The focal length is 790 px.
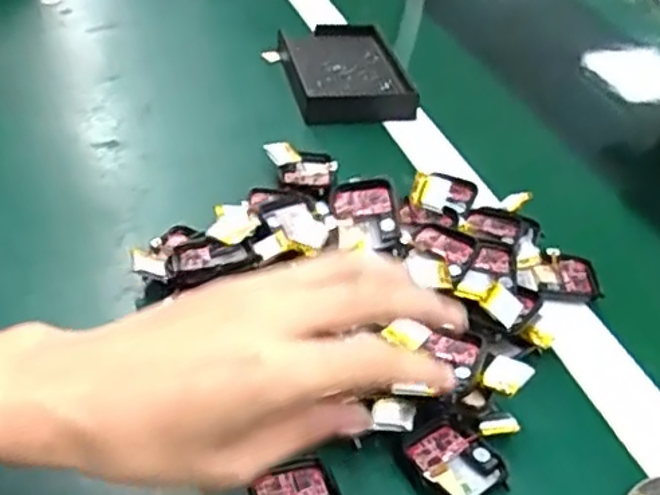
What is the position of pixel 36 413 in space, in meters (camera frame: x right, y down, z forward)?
(-0.102, 0.058, 0.271)

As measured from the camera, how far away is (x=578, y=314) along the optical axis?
1.501ft

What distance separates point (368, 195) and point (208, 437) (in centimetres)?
19.3

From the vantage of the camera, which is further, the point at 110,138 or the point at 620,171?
the point at 620,171

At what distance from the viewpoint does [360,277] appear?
30.5cm

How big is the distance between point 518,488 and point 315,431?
114 mm

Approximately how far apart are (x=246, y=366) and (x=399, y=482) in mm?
125

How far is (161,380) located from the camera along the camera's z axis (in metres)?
0.268

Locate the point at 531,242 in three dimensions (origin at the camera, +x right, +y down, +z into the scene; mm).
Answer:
(125, -3, 493)

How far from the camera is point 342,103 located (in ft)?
1.976

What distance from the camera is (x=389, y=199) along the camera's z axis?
43.1 cm

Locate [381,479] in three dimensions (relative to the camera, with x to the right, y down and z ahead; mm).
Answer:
(23, 104, 352)

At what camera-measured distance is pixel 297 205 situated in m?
0.481

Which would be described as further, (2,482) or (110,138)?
(110,138)

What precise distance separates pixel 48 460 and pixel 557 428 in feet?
0.784

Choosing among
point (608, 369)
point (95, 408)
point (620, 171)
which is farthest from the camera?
point (620, 171)

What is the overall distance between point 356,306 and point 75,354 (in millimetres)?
104

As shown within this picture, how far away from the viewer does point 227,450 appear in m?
0.280

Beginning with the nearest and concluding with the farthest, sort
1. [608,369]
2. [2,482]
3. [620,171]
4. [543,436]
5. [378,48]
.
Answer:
[2,482] < [543,436] < [608,369] < [378,48] < [620,171]

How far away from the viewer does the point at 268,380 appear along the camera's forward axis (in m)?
0.265

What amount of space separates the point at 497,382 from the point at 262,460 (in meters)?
0.130

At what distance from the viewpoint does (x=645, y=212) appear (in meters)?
1.325

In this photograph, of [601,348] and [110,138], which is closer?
[601,348]
